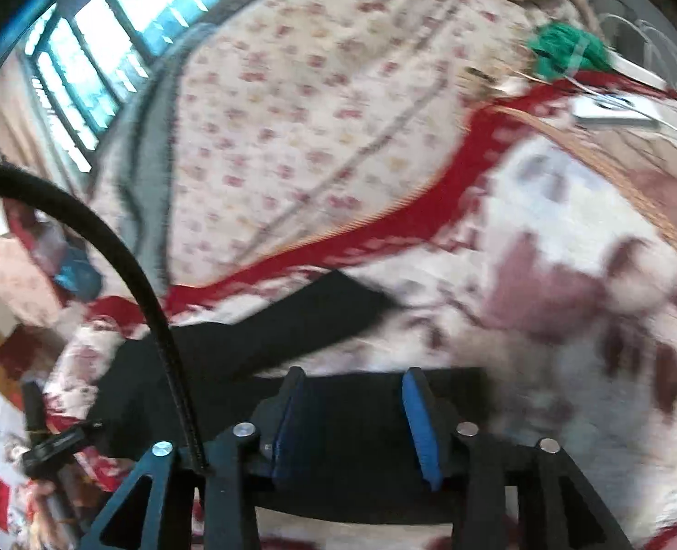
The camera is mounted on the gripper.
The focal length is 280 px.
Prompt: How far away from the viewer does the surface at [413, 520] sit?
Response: around 11.2 centimetres

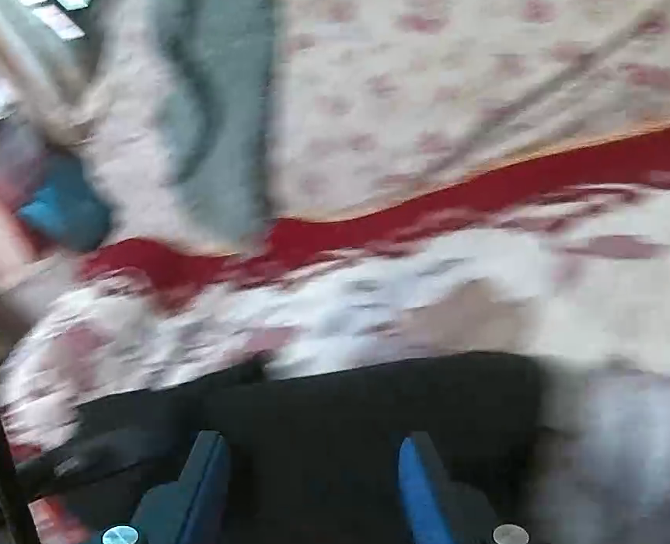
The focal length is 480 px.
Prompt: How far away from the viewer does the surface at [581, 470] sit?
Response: around 15.7 centimetres

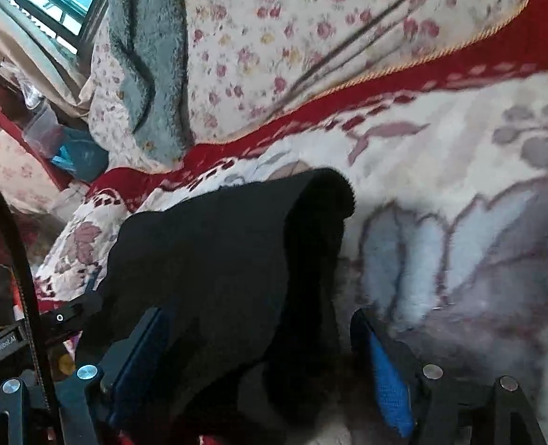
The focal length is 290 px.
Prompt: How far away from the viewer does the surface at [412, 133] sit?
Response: around 19.5 centimetres

